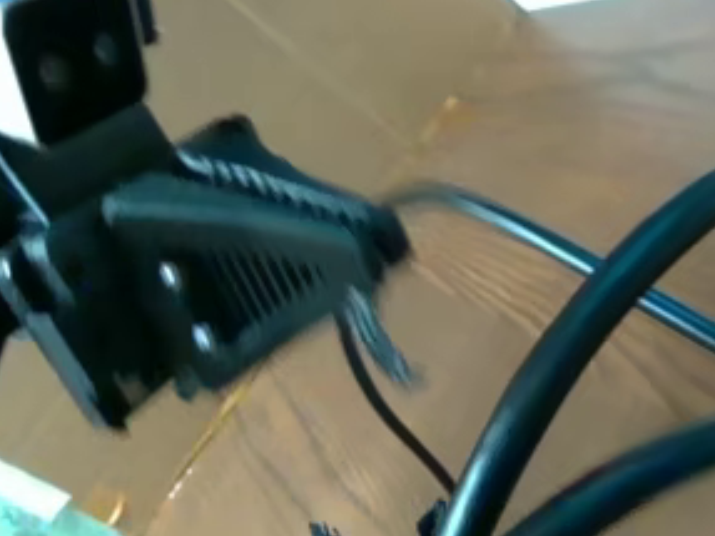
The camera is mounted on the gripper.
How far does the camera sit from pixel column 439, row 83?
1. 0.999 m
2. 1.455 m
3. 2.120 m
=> 1
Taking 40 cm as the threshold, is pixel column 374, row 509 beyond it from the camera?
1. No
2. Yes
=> 2
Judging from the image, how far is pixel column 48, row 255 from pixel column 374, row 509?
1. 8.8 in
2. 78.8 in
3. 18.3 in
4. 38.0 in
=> 3
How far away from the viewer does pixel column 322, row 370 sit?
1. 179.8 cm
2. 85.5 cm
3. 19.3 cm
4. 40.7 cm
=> 2
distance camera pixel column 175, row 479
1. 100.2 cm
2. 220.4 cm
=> 1
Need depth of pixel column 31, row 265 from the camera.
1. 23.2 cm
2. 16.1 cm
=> 1
